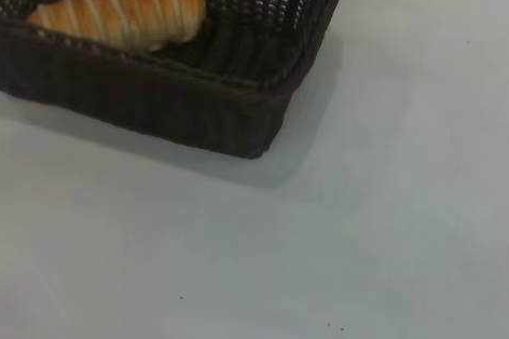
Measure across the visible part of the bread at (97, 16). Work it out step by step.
Physical span ≈ 14.0 cm
Endpoints: (28, 16), (204, 16)
Span in the image = 204 - 28 = 176 px
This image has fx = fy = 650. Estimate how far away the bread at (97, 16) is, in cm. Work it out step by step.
Depth = focal length * physical span / span in the image = 650 * 14.0 / 176 = 51.7 cm
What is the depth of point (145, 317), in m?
0.464
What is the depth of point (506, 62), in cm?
61.5
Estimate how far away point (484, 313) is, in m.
0.482
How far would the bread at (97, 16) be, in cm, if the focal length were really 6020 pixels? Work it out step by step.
Depth = focal length * physical span / span in the image = 6020 * 14.0 / 176 = 478.9 cm
